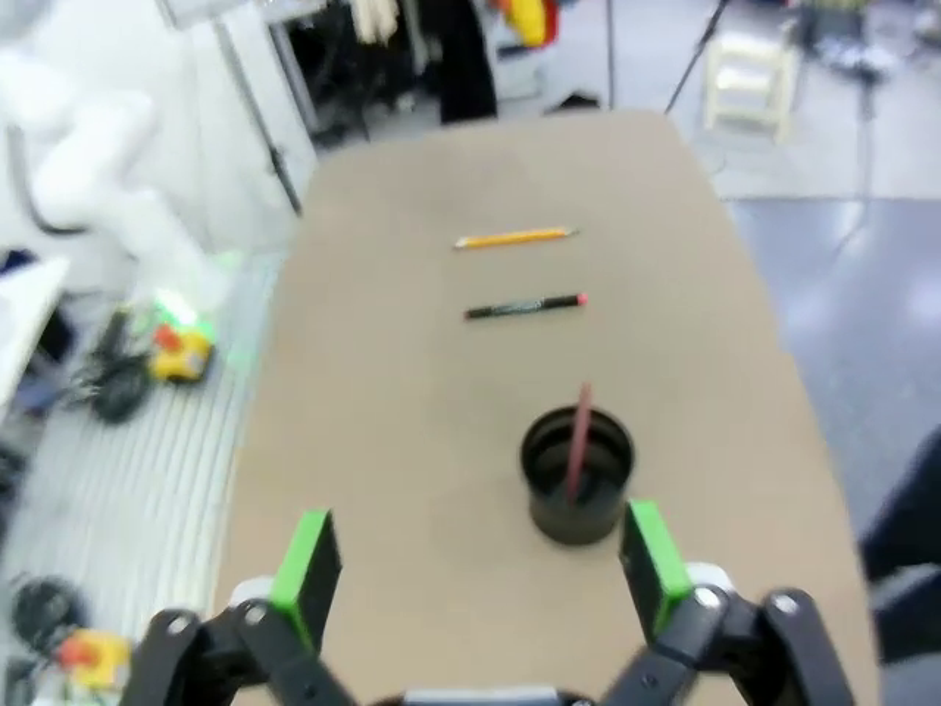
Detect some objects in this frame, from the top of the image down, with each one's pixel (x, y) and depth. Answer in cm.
white step stool: [743, 65]; 240.4 cm
yellow pencil: [515, 237]; 64.7 cm
black marker: [519, 308]; 57.5 cm
red pencil: [578, 443]; 37.1 cm
black cup: [597, 508]; 35.2 cm

